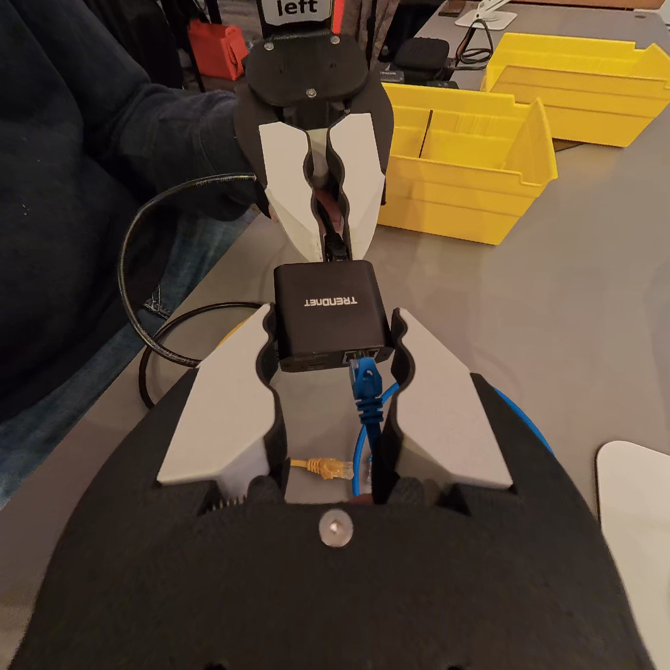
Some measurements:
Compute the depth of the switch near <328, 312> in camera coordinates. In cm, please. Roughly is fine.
13 centimetres
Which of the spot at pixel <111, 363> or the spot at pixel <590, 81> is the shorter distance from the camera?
The spot at pixel <111, 363>
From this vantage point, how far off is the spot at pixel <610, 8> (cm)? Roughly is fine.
105 centimetres
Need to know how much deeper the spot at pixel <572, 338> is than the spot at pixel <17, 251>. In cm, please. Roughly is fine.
7 centimetres
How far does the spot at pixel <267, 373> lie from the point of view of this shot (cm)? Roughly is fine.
10 centimetres
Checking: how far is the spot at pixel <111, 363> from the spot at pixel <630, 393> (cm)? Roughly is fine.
55 centimetres
